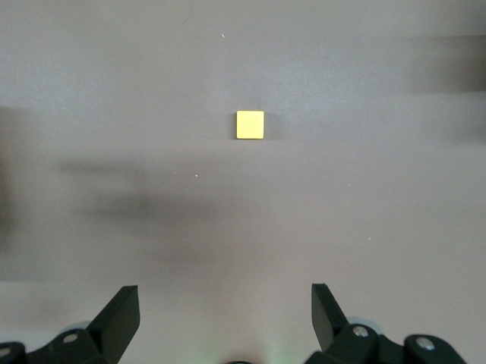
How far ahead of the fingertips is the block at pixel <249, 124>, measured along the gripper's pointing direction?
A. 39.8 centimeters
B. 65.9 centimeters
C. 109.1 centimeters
A
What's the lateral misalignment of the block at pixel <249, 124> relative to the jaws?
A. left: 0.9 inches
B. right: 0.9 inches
B
